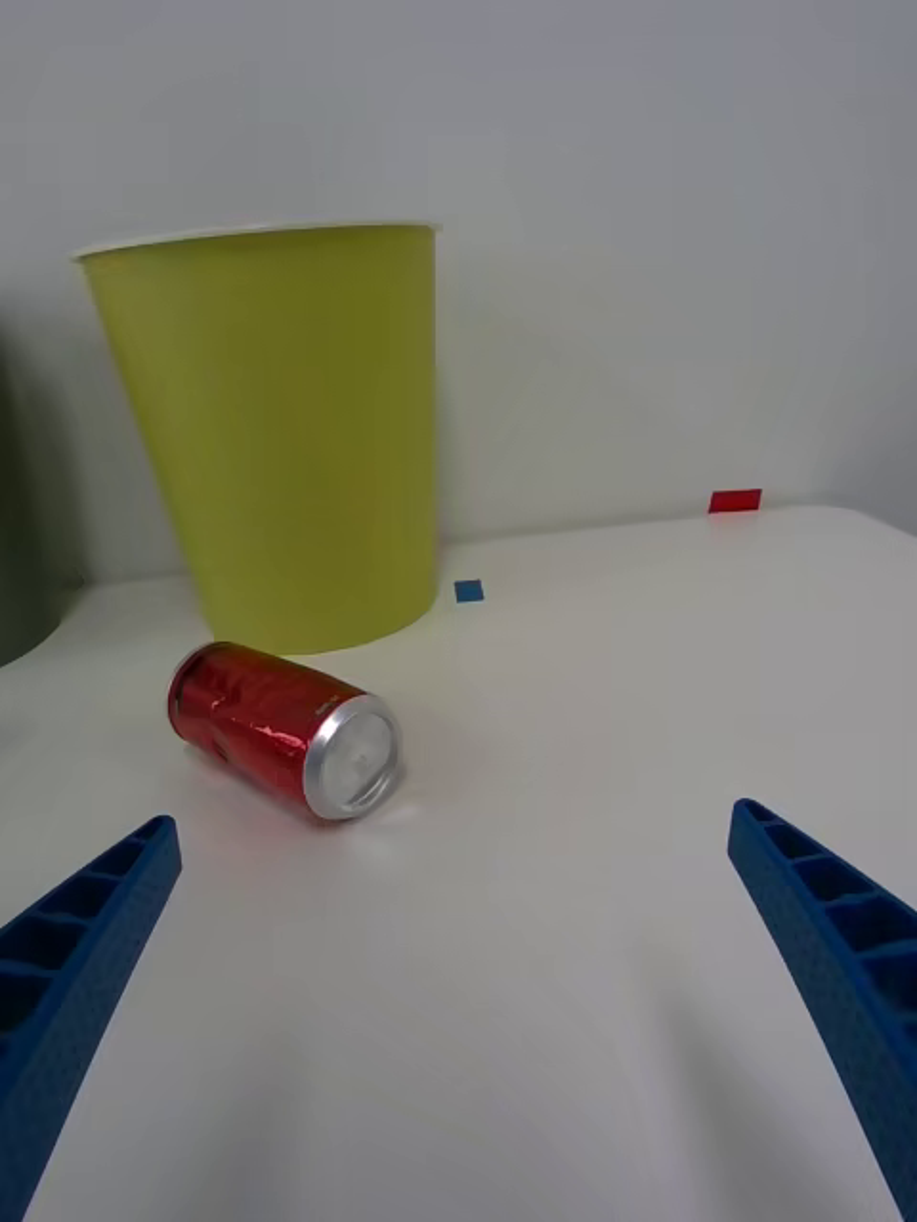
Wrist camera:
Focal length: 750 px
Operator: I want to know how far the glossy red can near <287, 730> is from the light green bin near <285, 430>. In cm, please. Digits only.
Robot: 17.2
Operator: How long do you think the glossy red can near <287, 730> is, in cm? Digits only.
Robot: 11.2
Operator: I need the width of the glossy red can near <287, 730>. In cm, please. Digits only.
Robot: 5.5
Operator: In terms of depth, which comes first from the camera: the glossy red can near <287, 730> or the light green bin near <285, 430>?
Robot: glossy red can
